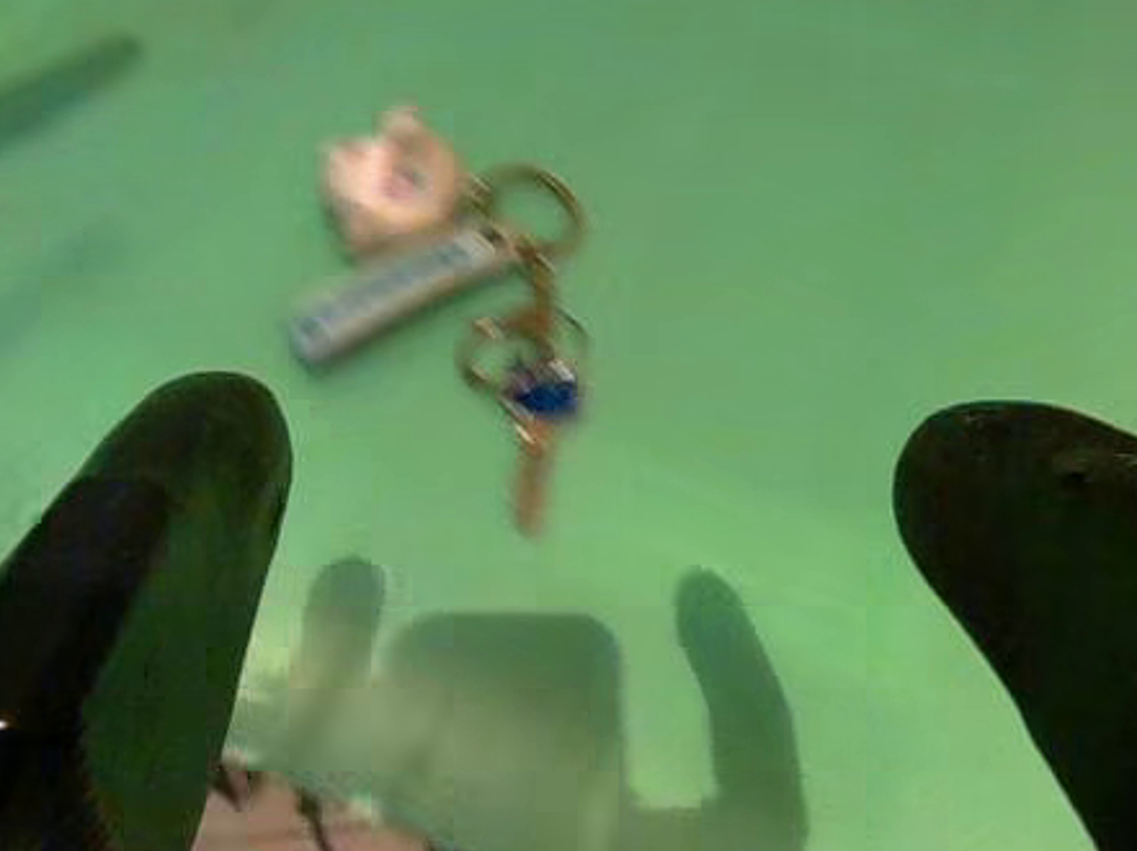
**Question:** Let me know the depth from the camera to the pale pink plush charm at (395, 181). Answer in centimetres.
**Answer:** 25.7 centimetres.

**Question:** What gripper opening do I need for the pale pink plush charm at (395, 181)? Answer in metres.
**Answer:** 0.034 metres.

